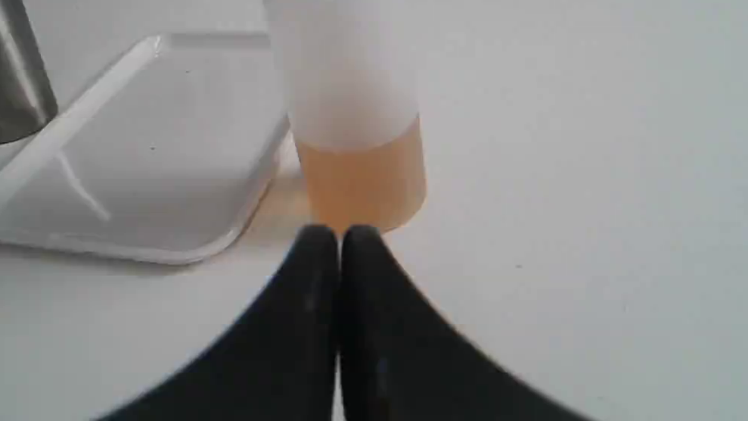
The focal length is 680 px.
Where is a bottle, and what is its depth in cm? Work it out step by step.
Pixel: (342, 56)
Edges: (277, 62), (408, 45)
Apparent size = √((408 - 277)² + (62 - 45)²) = 132 px
Real size ≈ 6.4 cm
Distance = focal length × real size / apparent size = 680 × 6.4 / 132 = 33.0 cm
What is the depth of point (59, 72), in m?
0.59
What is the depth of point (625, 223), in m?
0.36
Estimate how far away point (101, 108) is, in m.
0.53
